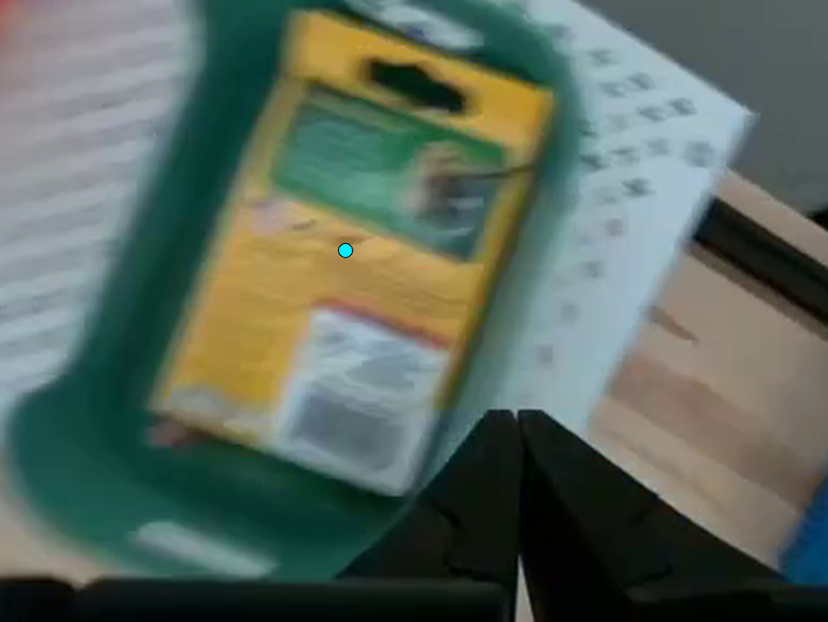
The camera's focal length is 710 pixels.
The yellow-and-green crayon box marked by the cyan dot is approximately 0.086 metres in width.
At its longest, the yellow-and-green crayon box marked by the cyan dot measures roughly 0.134 metres.
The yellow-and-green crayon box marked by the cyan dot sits 0.217 metres from the camera.
